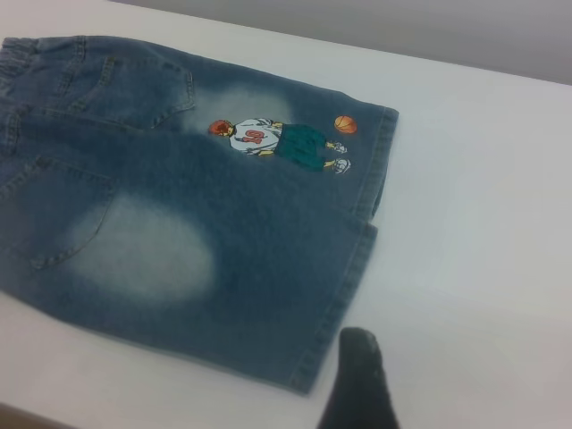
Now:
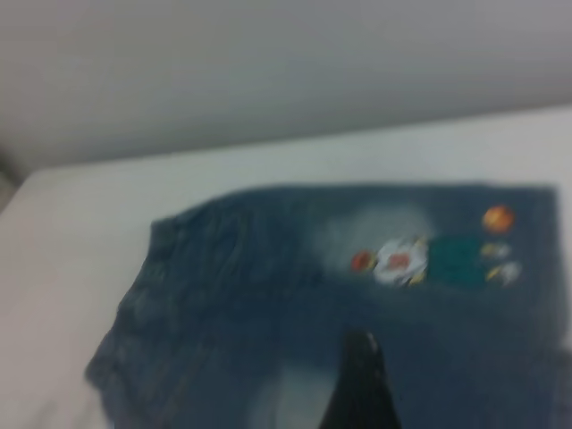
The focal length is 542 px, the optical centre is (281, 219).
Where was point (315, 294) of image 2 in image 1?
[168, 142]
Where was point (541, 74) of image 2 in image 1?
[412, 27]
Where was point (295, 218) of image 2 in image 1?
[165, 77]
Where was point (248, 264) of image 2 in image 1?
[106, 103]
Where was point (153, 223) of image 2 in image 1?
[7, 39]
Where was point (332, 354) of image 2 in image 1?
[173, 190]
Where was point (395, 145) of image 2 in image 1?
[276, 46]
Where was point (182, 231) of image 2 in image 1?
[39, 57]
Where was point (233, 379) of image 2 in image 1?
[66, 193]
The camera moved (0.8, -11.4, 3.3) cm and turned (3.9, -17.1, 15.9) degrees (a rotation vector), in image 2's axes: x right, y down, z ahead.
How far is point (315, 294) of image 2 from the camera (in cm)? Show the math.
In image 1: (168, 142)
Lens distortion: small
Without the rotation = (168, 142) rotated by (-3.9, 17.1, -15.9) degrees = (318, 191)
Parallax in y = 191 - 294 = -103 px
Pixels from centre = 191 - 219 = -28 px
Depth = (focal length * move down - pixels from centre * move ahead) / parallax = (542 * (-11.4) - (-28) * 3.3) / (-103) = (-6178.8 - (-92.4)) / (-103) = -6086.4 / (-103) = 59.1 cm
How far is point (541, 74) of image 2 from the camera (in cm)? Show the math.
In image 1: (412, 27)
Lens distortion: small
Without the rotation = (412, 27) rotated by (-3.9, 17.1, -15.9) degrees = (533, -5)
Parallax in y = -5 - 74 = -79 px
Pixels from centre = -5 - 219 = -224 px
Depth = (focal length * move down - pixels from centre * move ahead) / parallax = (542 * (-11.4) - (-224) * 3.3) / (-79) = (-6178.8 - (-739.2)) / (-79) = -5439.6 / (-79) = 68.9 cm
